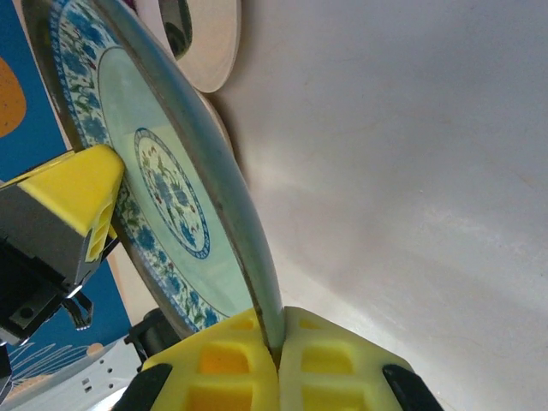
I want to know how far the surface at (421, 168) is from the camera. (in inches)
7.5 in

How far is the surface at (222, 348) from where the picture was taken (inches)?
2.8 in

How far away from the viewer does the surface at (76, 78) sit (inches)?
5.5 in

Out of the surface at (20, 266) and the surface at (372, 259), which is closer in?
the surface at (20, 266)

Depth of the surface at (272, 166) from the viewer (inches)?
12.2 in

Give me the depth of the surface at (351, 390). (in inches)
2.3 in

